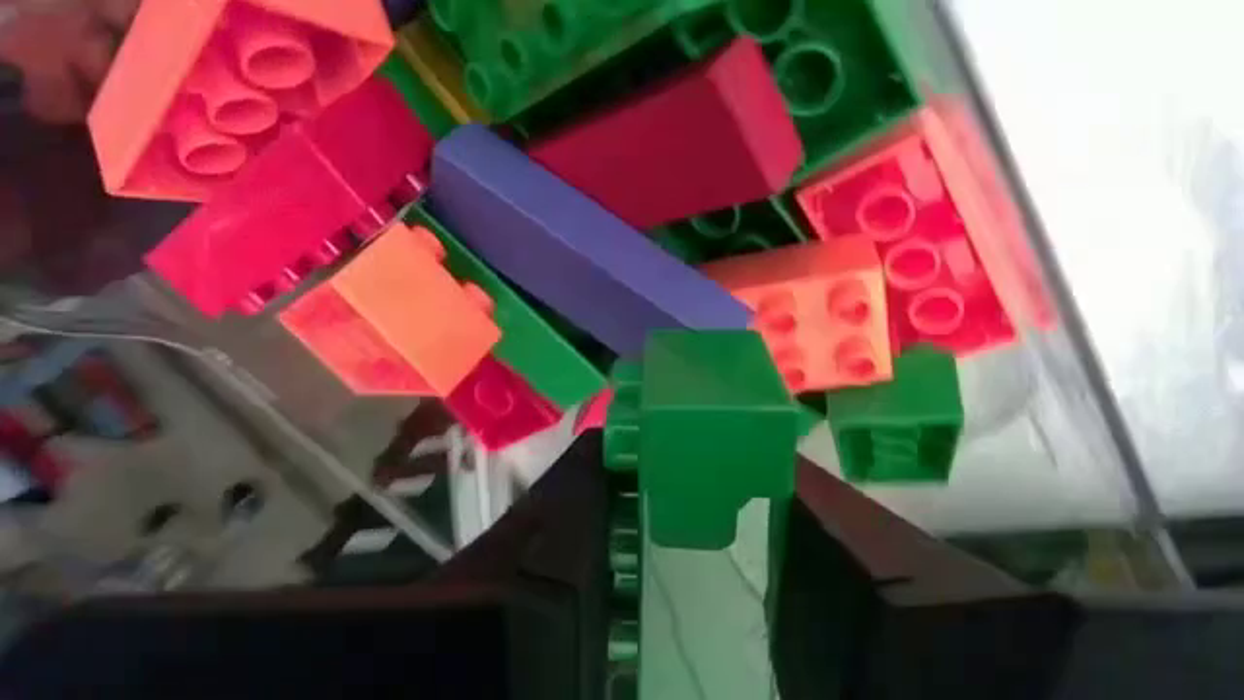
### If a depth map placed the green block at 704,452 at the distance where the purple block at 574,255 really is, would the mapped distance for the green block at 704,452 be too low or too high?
too high

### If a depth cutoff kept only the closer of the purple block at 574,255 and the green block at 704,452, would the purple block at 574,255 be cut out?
yes

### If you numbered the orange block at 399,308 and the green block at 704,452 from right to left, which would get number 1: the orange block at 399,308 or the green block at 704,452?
the green block

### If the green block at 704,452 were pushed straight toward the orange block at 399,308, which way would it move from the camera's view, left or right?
left

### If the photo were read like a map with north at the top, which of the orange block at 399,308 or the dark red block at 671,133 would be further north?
the dark red block

